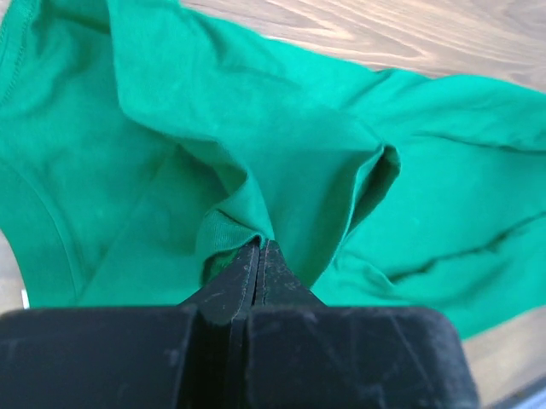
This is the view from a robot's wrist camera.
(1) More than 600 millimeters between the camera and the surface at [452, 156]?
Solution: No.
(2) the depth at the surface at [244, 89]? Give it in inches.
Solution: 8.4 inches.
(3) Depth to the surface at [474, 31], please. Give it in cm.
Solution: 31.6 centimeters.
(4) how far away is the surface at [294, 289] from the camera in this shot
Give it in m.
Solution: 0.089 meters.
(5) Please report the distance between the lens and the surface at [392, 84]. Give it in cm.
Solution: 26.7 centimeters.
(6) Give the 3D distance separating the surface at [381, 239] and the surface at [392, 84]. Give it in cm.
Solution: 12.8 centimeters.
